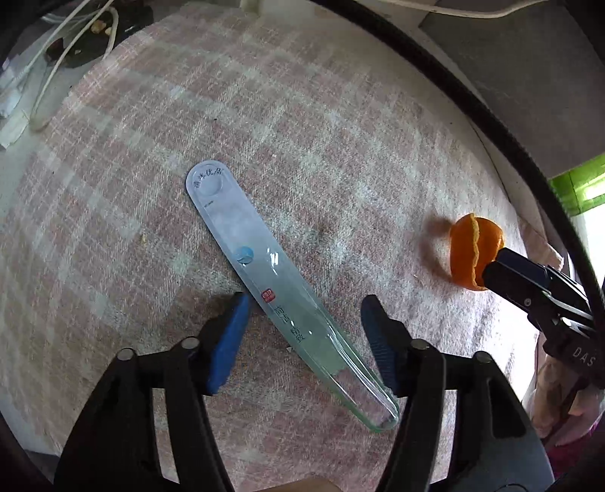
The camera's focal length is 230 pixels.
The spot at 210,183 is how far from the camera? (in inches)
6.6 inches
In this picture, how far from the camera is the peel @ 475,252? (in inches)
6.6 inches
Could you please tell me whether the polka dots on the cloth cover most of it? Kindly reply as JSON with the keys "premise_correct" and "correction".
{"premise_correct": false, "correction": "The cloth has no polka dots; it has a checked pattern."}
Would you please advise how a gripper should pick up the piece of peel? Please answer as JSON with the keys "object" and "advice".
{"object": "peel", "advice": "Close the fingers gently around it and use light force, since it can bend or tear."}
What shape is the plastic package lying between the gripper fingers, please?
It is a long, narrow strip with rounded ends.
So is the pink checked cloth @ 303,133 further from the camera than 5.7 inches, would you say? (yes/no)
yes
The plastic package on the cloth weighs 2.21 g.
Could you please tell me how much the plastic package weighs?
The plastic package weighs 2.21 g.
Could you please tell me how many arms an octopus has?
An octopus has eight arms.
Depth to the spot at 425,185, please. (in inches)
8.7 inches
